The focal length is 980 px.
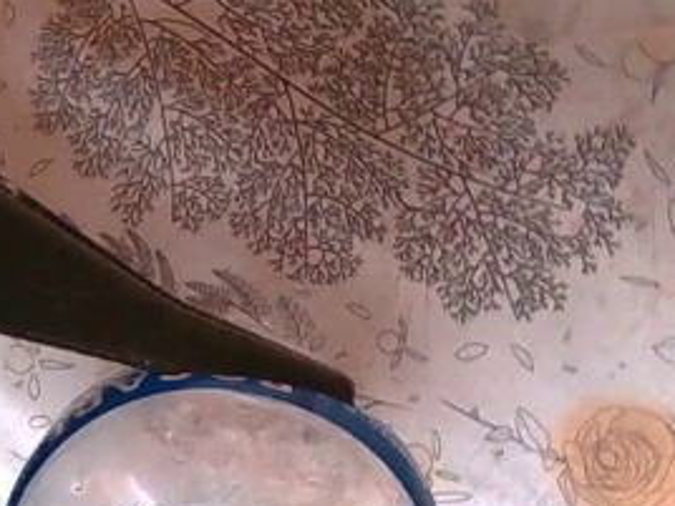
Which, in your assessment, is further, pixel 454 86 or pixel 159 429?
pixel 454 86

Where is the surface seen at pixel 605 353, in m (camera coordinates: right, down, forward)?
(0.063, 0.025, 0.245)

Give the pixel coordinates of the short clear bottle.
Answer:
(217,477)

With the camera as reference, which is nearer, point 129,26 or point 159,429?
point 159,429

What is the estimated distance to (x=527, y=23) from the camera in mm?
251

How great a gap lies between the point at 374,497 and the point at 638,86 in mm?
153

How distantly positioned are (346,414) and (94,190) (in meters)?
0.144

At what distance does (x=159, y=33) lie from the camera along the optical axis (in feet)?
0.842

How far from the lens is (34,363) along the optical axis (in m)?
0.253

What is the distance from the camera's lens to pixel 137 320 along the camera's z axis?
0.423 ft

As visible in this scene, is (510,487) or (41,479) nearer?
(41,479)

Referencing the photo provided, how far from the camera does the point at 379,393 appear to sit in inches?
9.74

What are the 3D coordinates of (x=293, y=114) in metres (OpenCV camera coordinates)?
(-0.012, -0.034, 0.253)

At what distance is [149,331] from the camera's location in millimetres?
130

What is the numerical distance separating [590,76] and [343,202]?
6.5 cm

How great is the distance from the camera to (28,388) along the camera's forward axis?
253 mm

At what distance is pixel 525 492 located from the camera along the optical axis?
244 mm

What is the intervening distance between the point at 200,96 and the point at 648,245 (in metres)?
0.115
